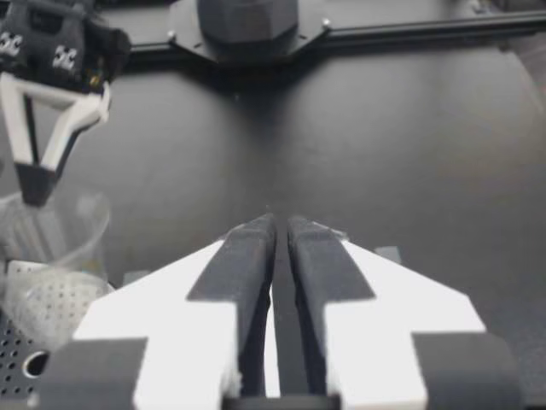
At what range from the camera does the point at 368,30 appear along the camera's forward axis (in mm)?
658

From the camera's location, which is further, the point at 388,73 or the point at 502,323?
the point at 388,73

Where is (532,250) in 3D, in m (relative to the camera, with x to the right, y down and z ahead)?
(0.202, 0.040, 0.452)

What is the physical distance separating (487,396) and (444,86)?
584 millimetres

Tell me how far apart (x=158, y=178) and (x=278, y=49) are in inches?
8.55

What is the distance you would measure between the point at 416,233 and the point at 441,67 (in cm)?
24.8

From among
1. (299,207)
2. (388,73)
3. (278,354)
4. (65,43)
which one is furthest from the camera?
(388,73)

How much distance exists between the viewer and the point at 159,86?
614mm

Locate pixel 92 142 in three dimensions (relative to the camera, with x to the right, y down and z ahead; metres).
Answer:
(-0.202, -0.062, 0.557)

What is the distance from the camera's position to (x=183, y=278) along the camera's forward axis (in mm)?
78

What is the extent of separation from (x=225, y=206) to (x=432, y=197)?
0.616ft

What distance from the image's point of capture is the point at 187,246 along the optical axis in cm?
46.5

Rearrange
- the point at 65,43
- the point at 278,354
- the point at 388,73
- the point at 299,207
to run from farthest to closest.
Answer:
the point at 388,73, the point at 299,207, the point at 278,354, the point at 65,43

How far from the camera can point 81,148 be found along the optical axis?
1.808ft

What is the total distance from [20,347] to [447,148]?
409 mm

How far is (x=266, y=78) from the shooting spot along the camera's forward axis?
619 mm

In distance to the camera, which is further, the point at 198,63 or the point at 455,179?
the point at 198,63

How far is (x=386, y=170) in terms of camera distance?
51.7 cm

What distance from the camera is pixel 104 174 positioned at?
525mm

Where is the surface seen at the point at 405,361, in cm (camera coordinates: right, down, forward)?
(1.2, 1.7, 5.8)

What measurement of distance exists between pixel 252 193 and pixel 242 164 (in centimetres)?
4.0

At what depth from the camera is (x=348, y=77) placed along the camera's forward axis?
0.616 meters

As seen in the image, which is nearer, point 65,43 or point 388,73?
point 65,43
